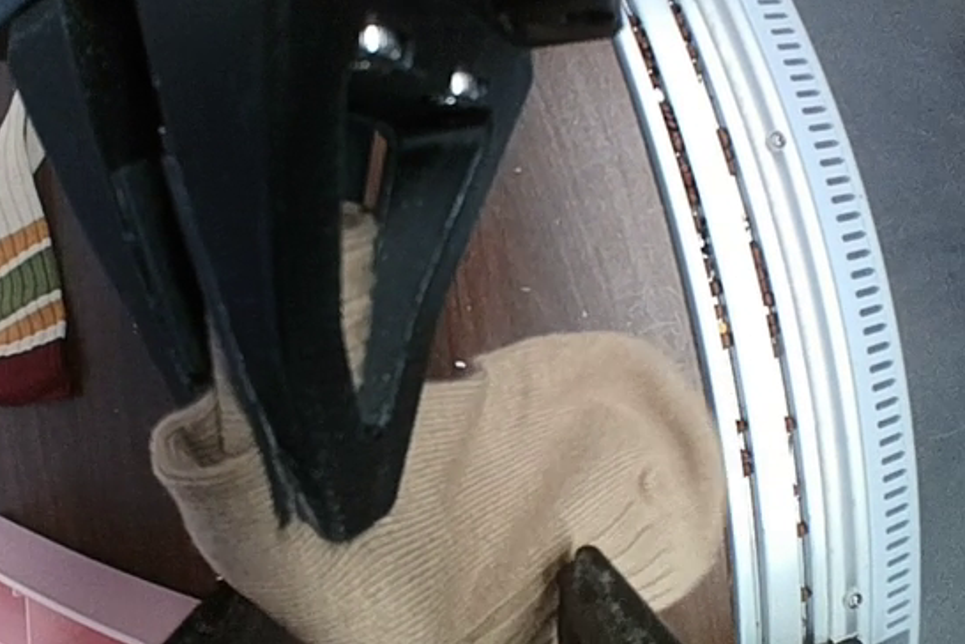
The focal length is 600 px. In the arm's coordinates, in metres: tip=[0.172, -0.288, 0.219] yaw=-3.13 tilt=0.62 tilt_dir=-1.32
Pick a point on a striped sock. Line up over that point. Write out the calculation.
Striped sock: pixel (2, 237)
Going straight down, the gripper lands at: (423, 578)
Offset right in the picture ~ -0.334 m
Offset up in the picture ~ 0.118 m
Picture right, in the arm's axes = (cos(yaw), sin(yaw)) = (cos(-3.13), sin(-3.13)) = (-1.000, -0.012)
Picture up, in the arm's axes = (-sin(yaw), cos(yaw)) = (0.012, -1.000)
Move = offset right * picture right + offset up * picture up = -0.334 * (-1.000, -0.012) + 0.118 * (0.012, -1.000) = (0.335, -0.114) m
Goal = tip + move = (0.172, -0.288) + (0.335, -0.114) = (0.507, -0.402) m
Distance to move = sqrt(0.335**2 + (-0.114)**2) = 0.354 m
Lined up to begin with (within 0.02 m)? 0.354 >= 0.02, so no
